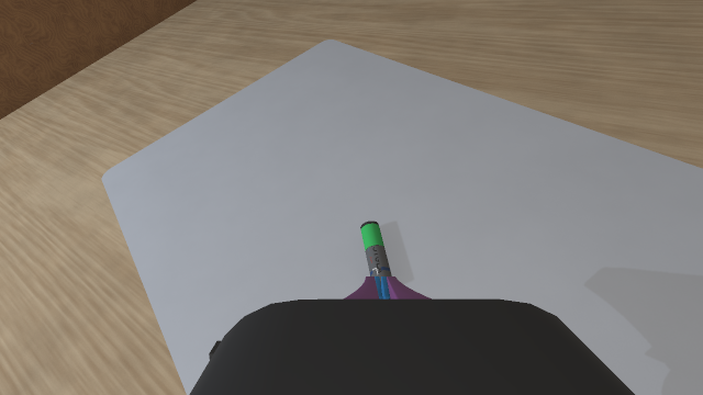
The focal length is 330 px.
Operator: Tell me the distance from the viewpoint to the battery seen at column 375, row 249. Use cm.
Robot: In this image, the depth of the battery seen at column 375, row 249 is roughly 23cm.
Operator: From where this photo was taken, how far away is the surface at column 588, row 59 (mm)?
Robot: From the viewpoint of this photo, the surface at column 588, row 59 is 333mm away.
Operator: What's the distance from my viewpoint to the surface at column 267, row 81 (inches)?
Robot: The surface at column 267, row 81 sits 18in from the camera.
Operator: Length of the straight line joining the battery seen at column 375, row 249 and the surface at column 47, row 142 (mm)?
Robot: A straight line from the battery seen at column 375, row 249 to the surface at column 47, row 142 would be 530mm long.
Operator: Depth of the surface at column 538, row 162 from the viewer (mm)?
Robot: From the viewpoint of this photo, the surface at column 538, row 162 is 263mm away.
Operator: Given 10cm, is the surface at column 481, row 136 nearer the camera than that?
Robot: no
